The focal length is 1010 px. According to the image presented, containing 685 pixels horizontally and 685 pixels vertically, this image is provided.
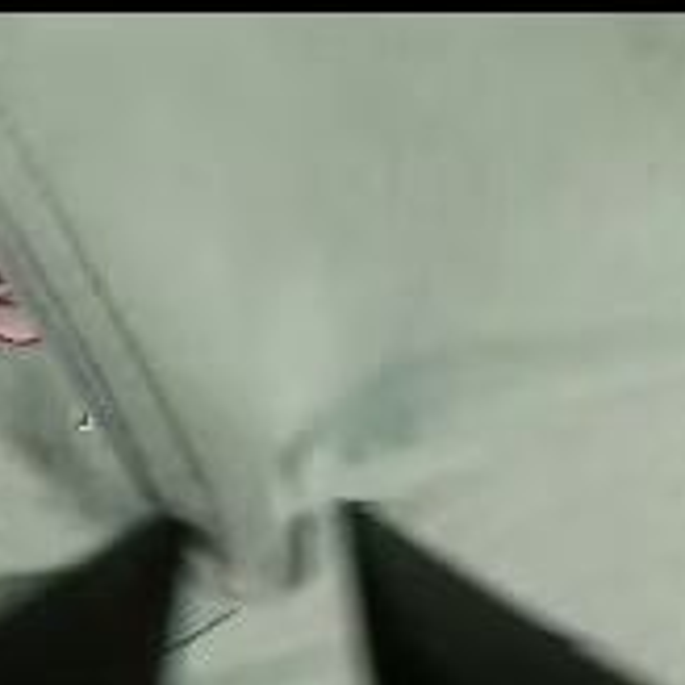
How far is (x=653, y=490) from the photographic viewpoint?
0.26 meters

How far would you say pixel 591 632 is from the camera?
272 mm

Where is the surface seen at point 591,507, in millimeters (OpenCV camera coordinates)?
(62, 41, 253)

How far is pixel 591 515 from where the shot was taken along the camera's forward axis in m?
0.26

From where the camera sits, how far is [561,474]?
24.4 cm

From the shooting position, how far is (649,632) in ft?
0.93

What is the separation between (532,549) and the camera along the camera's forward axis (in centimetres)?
25.0

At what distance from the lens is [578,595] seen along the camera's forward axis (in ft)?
0.87

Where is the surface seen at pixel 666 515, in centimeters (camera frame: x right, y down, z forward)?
(8.5, 4.6, 26.7)

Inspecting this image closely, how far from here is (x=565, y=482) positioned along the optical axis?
0.807 ft

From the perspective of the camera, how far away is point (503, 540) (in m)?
0.24

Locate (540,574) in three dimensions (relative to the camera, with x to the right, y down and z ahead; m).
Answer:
(0.050, 0.059, 0.255)
